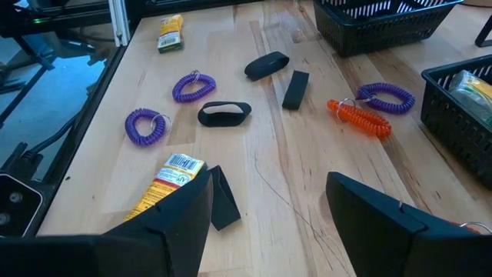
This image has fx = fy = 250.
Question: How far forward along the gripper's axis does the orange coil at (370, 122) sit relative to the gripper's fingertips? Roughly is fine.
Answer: around 14 centimeters

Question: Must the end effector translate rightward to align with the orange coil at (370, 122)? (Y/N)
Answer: Y

